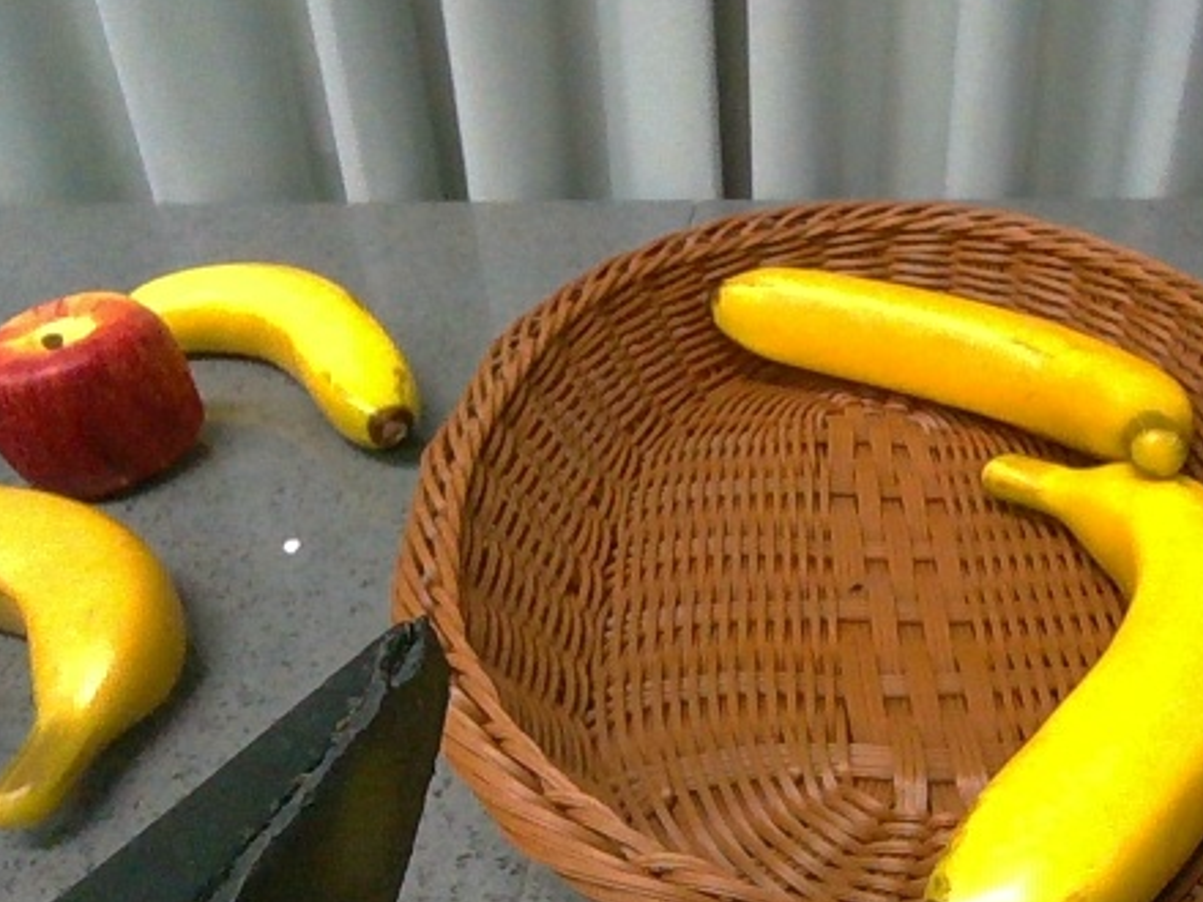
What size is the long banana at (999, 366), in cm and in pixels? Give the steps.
Actual span ≈ 17.5 cm
Edges: (721, 283), (1190, 424)
Span in the image = √((1190 - 721)² + (424 - 283)²) = 490 px
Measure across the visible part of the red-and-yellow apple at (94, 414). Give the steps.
Actual span ≈ 7.4 cm
Edges: (39, 303), (130, 487)
Span in the image = √((130 - 39)² + (487 - 303)²) = 205 px
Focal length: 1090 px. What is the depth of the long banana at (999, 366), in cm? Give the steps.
Depth = focal length × actual span / span in the image = 1090 × 17.5 / 490 = 38.9 cm
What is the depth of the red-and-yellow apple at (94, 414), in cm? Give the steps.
Depth = focal length × actual span / span in the image = 1090 × 7.4 / 205 = 39.3 cm
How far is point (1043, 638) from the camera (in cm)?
30.9
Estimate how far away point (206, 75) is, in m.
0.64
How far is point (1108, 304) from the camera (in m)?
0.40
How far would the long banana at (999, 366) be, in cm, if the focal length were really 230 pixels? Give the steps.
Depth = focal length × actual span / span in the image = 230 × 17.5 / 490 = 8.2 cm
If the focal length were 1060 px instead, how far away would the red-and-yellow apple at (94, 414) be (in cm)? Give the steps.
Depth = focal length × actual span / span in the image = 1060 × 7.4 / 205 = 38.3 cm
